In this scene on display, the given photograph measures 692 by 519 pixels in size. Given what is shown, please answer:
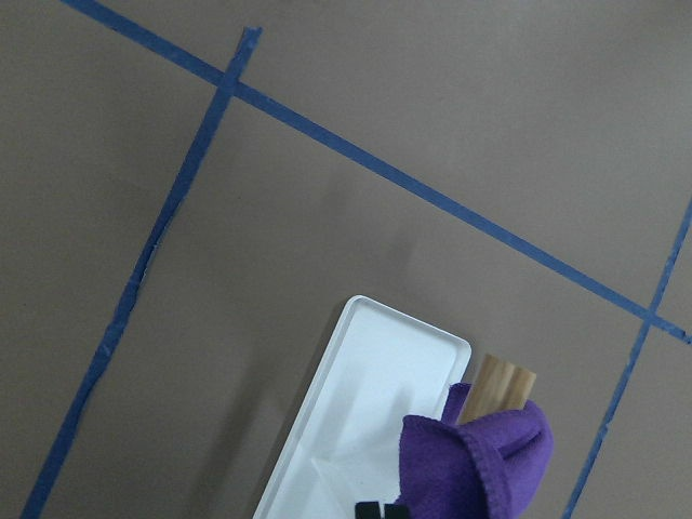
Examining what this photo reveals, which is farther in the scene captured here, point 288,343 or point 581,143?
point 581,143

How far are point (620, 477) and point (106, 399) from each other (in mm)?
440

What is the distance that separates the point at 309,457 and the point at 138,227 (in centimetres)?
19.6

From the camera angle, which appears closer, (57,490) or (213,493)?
(57,490)

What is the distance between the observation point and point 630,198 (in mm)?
431

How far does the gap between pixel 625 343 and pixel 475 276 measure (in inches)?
6.69

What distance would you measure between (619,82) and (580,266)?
0.156m

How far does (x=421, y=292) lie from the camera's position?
37.6 centimetres

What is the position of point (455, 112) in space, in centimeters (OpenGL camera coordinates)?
(8.0, 11.0, -37.0)

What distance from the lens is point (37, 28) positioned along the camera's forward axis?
0.281 m

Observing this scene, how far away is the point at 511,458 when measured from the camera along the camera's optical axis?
218mm

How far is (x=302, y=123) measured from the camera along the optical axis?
0.335 metres

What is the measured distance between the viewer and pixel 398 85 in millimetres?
354

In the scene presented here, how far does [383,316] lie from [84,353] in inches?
7.70

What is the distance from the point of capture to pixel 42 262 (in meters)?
0.294

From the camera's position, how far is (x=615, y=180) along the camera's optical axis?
42.4 centimetres

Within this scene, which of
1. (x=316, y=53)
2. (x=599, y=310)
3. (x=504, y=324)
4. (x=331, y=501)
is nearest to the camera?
(x=316, y=53)

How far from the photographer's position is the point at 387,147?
35.6 centimetres

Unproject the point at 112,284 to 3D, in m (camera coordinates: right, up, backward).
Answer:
(-0.143, -0.014, -0.307)

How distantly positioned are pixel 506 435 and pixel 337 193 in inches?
7.57

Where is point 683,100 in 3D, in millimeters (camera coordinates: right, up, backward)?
(297, 143, -440)

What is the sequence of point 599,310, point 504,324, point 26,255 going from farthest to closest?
point 599,310 > point 504,324 > point 26,255

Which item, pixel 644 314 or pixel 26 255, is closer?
pixel 26 255
